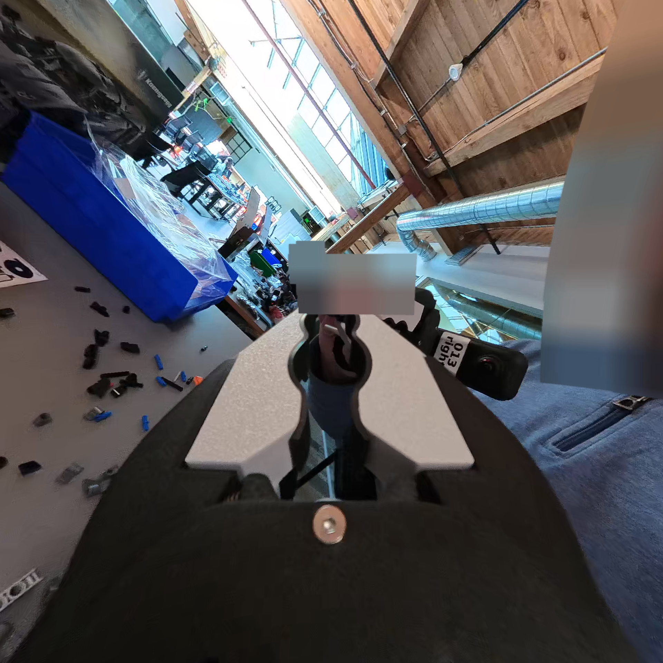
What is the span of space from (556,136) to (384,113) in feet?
6.77

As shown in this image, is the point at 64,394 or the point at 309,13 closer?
the point at 64,394

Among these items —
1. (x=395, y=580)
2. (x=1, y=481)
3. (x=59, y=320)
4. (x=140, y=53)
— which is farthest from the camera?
(x=140, y=53)

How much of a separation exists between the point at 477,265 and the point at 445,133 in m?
1.68

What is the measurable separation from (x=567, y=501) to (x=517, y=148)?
3.62m

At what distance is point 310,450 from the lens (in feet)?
6.91

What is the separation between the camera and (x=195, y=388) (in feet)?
0.27

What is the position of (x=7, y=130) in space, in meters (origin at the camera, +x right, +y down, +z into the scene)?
(-0.434, -0.269, 0.373)

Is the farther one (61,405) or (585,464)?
(61,405)

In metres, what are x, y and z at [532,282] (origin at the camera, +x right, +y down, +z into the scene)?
(1.951, -0.471, 2.698)

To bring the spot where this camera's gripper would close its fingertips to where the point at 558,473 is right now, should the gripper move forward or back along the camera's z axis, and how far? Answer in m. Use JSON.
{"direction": "forward", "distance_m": 0.071}

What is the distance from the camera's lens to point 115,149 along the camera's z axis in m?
0.46

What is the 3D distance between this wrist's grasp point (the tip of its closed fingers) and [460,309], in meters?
4.56

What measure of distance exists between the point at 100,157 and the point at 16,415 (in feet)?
1.23

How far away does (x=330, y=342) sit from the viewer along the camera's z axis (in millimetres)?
279

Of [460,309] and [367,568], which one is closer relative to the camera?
[367,568]

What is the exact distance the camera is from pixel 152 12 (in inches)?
187.17

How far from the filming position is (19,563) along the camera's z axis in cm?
16.6

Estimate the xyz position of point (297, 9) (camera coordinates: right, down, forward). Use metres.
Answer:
(-0.392, -3.747, 3.240)

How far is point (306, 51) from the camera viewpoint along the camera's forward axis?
4814 mm

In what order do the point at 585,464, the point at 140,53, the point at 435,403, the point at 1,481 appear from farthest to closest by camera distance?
the point at 140,53 > the point at 585,464 > the point at 1,481 > the point at 435,403

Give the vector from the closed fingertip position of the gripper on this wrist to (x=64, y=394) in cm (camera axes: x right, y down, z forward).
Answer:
(-24.2, 7.2, 10.1)

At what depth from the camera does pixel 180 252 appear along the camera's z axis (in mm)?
411

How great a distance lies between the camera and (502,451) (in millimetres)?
65

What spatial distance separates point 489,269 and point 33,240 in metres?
3.85

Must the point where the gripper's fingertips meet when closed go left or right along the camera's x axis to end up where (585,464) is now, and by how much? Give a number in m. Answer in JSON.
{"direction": "right", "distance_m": 0.199}

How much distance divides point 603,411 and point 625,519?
9.8 centimetres
